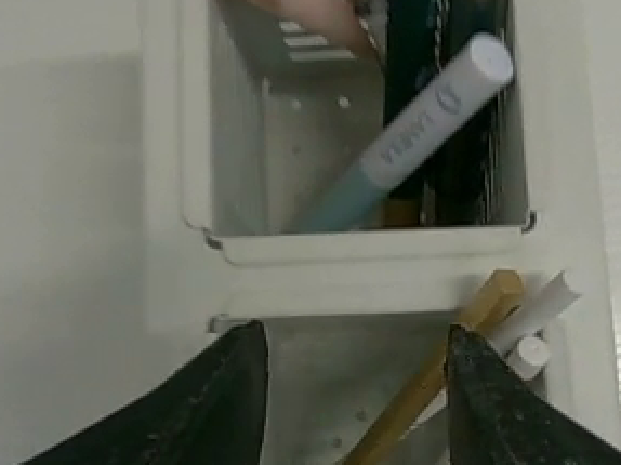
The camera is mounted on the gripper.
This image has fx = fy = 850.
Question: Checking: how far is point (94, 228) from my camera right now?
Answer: ~337 millimeters

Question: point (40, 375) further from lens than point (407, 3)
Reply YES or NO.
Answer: YES

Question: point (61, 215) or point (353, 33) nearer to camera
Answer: point (353, 33)

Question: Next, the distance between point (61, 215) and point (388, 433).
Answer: ~175 millimeters

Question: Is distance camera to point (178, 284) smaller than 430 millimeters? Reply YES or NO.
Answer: YES

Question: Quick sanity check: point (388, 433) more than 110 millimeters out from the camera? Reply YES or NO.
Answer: YES

